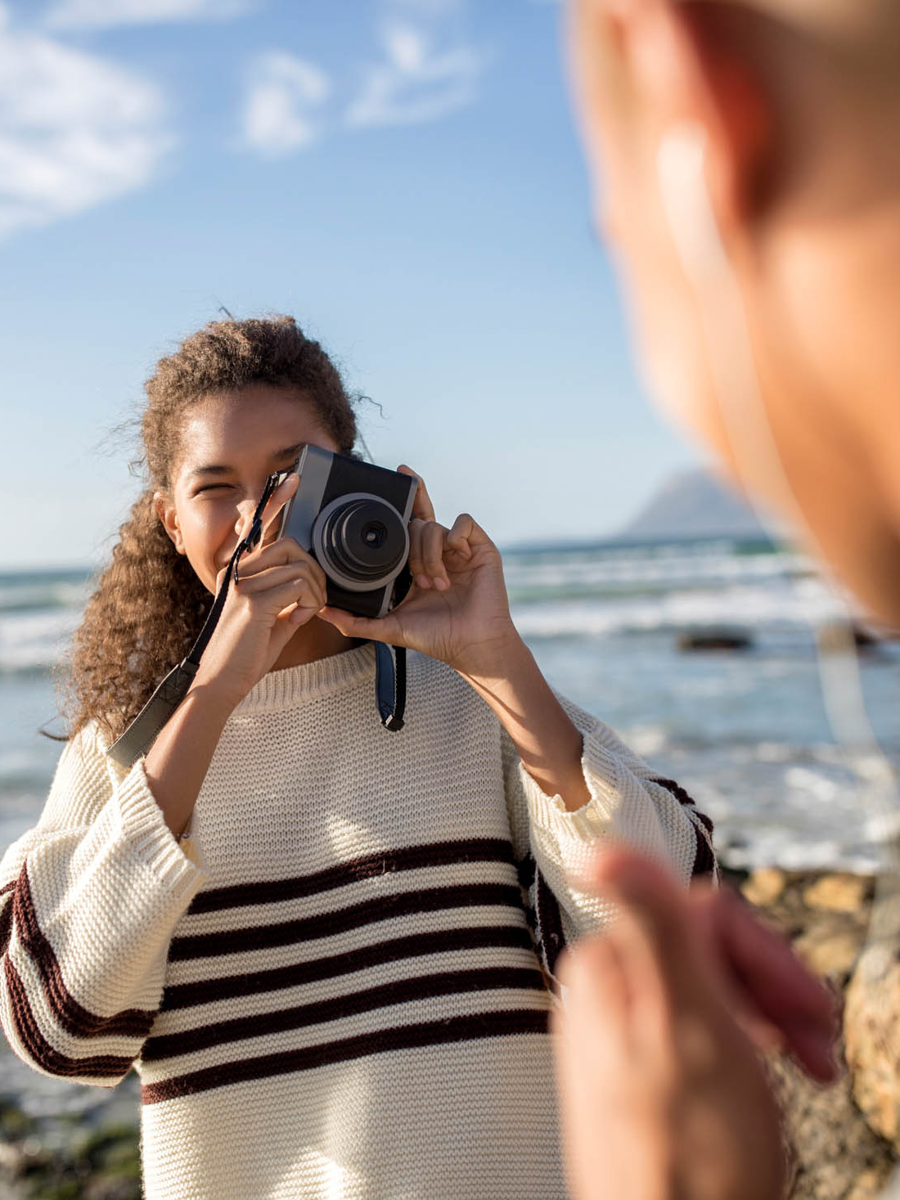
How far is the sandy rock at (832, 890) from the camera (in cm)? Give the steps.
Edge pixels: (803, 889), (871, 895)
Actual size ~ 27.3 cm
Apparent size = sqrt((871 - 803)**2 + (895 - 889)**2) = 68 px
Focal length ~ 1160 px
Distance = focal length * actual size / apparent size = 1160 * 27.3 / 68 = 465.7 cm
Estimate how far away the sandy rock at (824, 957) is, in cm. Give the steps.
Edge pixels: (793, 939), (847, 980)
Actual size ~ 23.3 cm
Apparent size = sqrt((847 - 793)**2 + (980 - 939)**2) = 68 px
Distance = focal length * actual size / apparent size = 1160 * 23.3 / 68 = 397.5 cm
